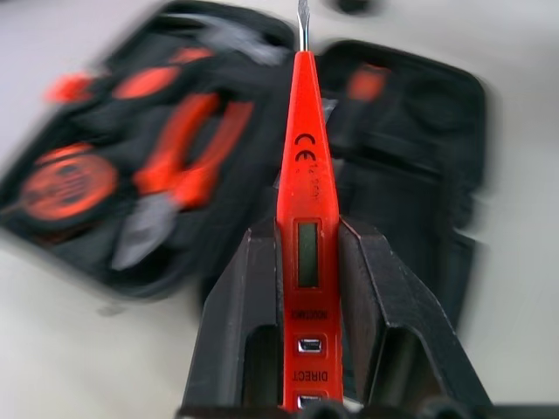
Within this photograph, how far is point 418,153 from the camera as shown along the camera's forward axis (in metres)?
0.23

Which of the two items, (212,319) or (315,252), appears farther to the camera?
(315,252)

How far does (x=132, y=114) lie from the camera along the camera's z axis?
237mm

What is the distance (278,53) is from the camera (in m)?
0.28

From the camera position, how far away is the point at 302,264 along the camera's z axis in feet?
0.28

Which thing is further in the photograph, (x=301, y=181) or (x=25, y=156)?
(x=25, y=156)

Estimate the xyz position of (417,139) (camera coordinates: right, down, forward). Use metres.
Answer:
(0.094, -0.049, 0.234)

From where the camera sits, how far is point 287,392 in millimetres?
88

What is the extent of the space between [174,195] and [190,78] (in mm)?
98

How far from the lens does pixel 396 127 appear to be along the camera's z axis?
23.7 cm

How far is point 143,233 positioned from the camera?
20.0 centimetres

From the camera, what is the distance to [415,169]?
0.23 meters

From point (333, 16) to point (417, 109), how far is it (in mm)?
152

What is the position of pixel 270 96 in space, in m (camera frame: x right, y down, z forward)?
(-0.007, -0.082, 0.249)

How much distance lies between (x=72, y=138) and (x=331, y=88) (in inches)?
7.43

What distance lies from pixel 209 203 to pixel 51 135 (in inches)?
4.88

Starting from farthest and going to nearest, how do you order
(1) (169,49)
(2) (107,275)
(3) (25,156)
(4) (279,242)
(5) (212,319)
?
(1) (169,49) → (3) (25,156) → (2) (107,275) → (4) (279,242) → (5) (212,319)
